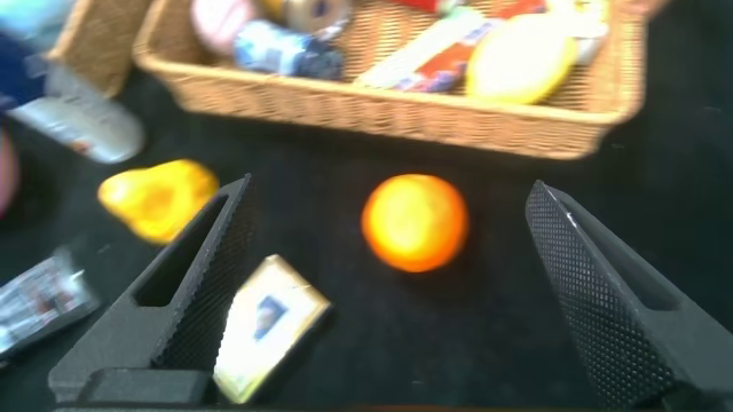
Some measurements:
Hey, the place where the yellow pear-shaped fruit @ column 156, row 196 is: how would the orange @ column 416, row 215 have to move to get there, in the camera's left/right, up/down and forward/back?
Answer: left by 19.1 cm, then up by 1.4 cm, then forward by 3.3 cm
Quick one: the orange @ column 416, row 215 wider than 4 cm? True or false?
Answer: true
